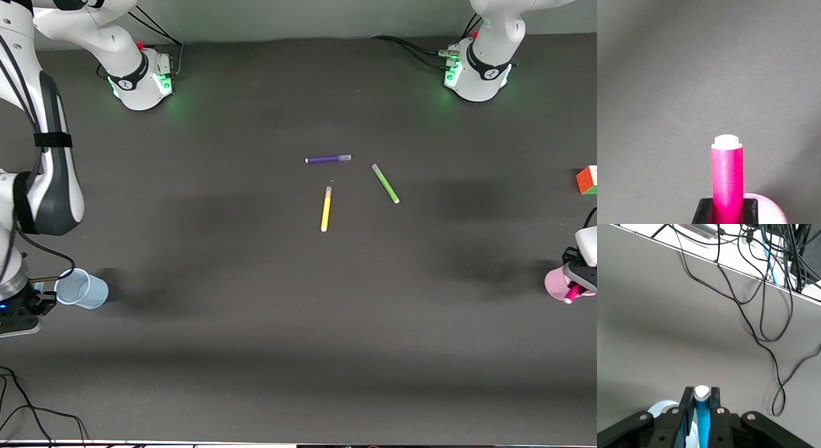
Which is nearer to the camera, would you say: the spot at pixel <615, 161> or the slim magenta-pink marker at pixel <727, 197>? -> It looks like the slim magenta-pink marker at pixel <727, 197> is nearer.
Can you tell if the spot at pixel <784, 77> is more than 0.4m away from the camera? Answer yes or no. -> No
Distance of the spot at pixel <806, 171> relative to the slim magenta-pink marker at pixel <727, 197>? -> ~0.192m
